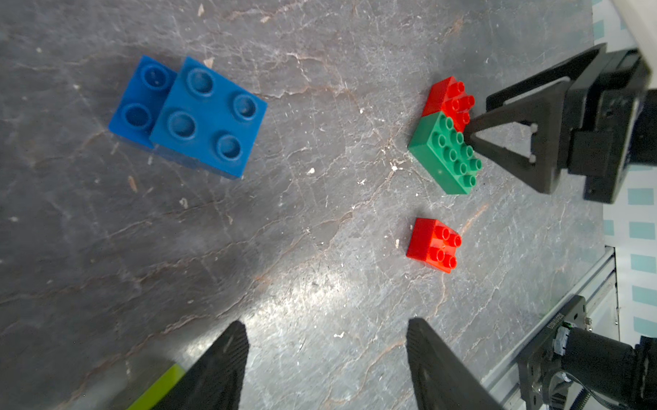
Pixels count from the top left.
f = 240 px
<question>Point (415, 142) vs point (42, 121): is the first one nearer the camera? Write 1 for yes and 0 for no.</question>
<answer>0</answer>
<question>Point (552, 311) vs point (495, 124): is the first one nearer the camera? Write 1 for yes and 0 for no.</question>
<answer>0</answer>
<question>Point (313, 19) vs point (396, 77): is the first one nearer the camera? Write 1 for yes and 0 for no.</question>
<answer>1</answer>
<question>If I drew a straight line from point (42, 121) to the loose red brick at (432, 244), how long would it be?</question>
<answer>Around 8.6 inches, point to point.</answer>
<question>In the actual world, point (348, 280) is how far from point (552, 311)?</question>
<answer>It's about 13.9 inches.</answer>
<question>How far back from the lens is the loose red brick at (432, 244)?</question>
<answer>It's 7.3 inches away.</answer>
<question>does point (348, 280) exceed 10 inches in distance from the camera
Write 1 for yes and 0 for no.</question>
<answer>0</answer>
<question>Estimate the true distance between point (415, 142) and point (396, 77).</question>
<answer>Best guess: 1.9 inches.</answer>
